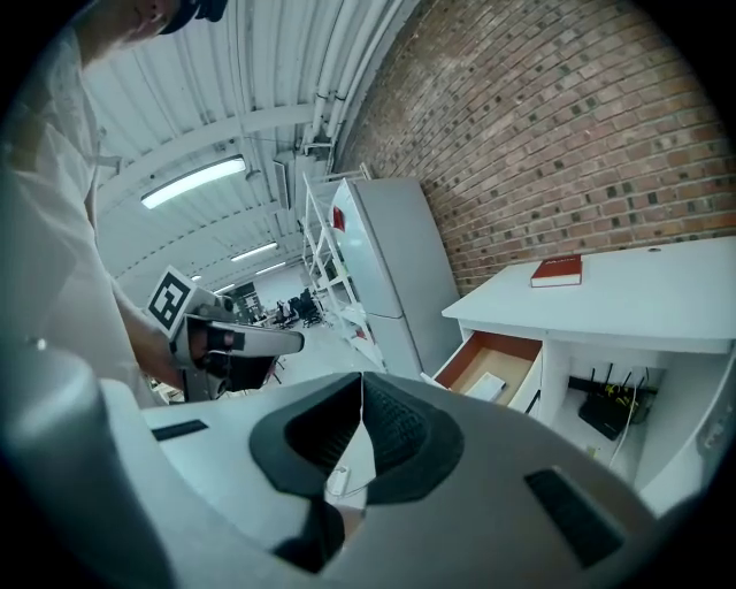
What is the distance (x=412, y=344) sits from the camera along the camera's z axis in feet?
3.32

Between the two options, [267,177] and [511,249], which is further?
[267,177]

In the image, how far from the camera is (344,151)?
6.110 ft

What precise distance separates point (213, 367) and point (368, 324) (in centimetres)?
137.5

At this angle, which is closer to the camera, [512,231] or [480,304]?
[480,304]

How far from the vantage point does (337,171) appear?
225.7 centimetres

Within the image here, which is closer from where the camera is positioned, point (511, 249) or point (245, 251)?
point (511, 249)

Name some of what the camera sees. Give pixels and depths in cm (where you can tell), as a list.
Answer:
- drawer [481,353]: 63.5 cm
- black router [604,414]

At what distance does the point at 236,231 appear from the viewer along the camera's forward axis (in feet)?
10.42

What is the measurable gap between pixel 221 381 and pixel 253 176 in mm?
2329

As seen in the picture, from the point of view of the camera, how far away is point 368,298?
49.35 inches

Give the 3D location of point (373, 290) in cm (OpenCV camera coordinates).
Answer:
(6.4, 0.2, 113.7)

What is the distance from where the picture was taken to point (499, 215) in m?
0.77

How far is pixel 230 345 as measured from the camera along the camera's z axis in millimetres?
151

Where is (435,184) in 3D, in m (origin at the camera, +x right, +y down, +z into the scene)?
(0.506, -0.743, 1.063)

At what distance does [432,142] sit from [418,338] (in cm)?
129.9

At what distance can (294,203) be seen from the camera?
2864mm

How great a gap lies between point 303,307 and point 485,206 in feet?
13.57
